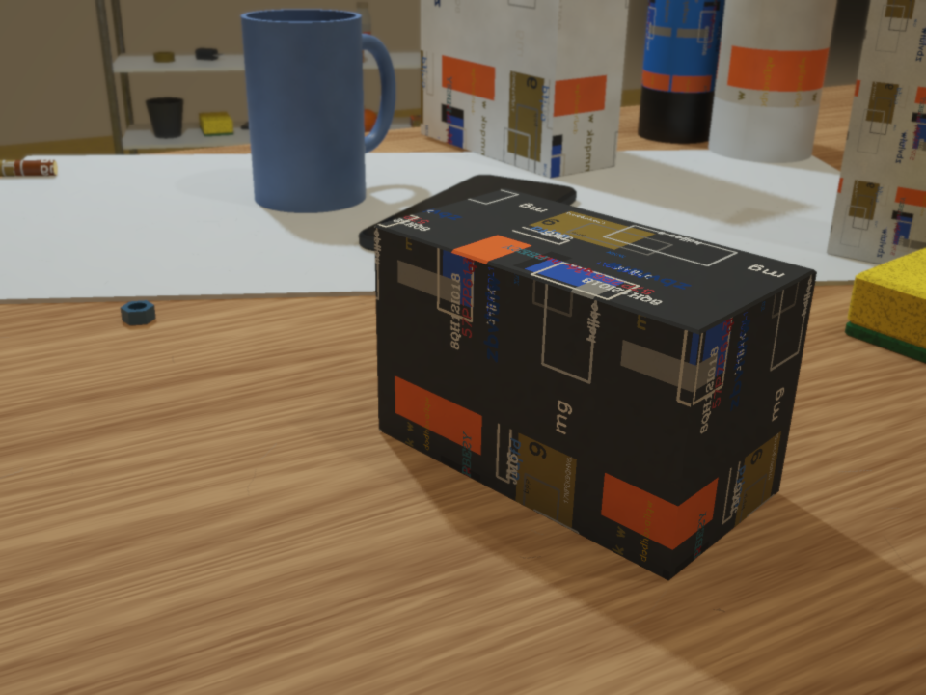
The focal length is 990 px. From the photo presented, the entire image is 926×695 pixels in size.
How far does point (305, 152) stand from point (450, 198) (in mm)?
90

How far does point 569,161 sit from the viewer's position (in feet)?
2.23

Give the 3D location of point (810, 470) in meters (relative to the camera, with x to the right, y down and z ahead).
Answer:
(0.119, 0.042, 0.340)

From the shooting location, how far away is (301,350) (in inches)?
16.63

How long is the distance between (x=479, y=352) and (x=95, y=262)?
0.28 metres

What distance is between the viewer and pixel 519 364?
29.9 centimetres

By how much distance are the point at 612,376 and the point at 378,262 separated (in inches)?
3.81

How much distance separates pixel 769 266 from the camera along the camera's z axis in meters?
0.30

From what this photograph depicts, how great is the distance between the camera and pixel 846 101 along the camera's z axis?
95.9cm

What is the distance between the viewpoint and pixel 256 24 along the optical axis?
0.56 meters

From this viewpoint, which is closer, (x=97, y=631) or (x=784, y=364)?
(x=97, y=631)

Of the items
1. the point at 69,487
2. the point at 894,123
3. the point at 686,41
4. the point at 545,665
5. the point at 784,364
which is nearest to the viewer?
the point at 545,665

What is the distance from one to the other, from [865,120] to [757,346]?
28.0 centimetres

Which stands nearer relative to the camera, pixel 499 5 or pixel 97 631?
pixel 97 631

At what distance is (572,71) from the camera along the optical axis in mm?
652

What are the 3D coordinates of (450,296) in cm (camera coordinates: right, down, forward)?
(-0.4, -1.6, 31.2)

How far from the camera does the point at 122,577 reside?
28.2 centimetres
